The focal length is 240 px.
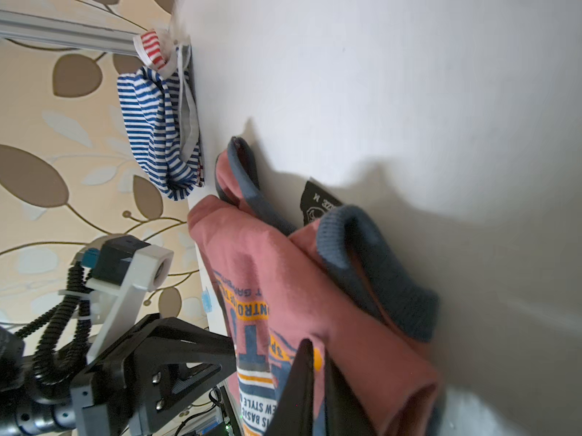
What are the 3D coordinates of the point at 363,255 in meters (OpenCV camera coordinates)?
(0.028, 0.013, 0.091)

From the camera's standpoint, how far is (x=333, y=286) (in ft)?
0.32

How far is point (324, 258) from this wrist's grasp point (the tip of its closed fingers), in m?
0.03

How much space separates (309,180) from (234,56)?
0.13 m

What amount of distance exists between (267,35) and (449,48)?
0.365 ft

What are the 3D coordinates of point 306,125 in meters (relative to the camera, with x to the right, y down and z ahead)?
(0.008, -0.044, 0.120)

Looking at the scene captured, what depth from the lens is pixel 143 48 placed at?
35.2 cm

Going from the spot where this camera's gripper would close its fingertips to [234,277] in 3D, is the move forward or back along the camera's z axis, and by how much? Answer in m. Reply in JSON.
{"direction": "forward", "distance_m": 0.063}

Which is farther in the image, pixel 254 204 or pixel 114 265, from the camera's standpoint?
pixel 114 265

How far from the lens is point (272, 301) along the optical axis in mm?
112

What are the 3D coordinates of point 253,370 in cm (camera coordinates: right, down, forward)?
(-2.2, 8.9, 15.6)

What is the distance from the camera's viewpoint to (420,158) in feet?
0.23

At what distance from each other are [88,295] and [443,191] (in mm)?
286

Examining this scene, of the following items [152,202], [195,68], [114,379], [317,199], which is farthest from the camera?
[152,202]

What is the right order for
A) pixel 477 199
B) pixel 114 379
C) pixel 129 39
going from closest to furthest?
pixel 477 199
pixel 114 379
pixel 129 39

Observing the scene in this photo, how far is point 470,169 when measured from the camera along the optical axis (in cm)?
5.9

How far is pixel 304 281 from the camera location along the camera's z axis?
10.0 cm

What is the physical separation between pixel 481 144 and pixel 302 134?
84 mm

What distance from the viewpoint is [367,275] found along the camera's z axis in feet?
0.30

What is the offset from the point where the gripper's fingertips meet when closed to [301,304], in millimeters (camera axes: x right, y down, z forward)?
(-5, -17, 0)

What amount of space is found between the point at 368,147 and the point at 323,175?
0.03 m

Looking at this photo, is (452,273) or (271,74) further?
(271,74)

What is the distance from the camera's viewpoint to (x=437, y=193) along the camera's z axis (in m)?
0.07

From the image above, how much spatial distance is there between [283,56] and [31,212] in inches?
28.31

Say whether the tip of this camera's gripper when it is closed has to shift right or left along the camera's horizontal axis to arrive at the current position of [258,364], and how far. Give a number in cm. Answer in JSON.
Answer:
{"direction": "left", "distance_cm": 2.8}

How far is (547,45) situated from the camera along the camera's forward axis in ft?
0.14

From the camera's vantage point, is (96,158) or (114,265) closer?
(114,265)
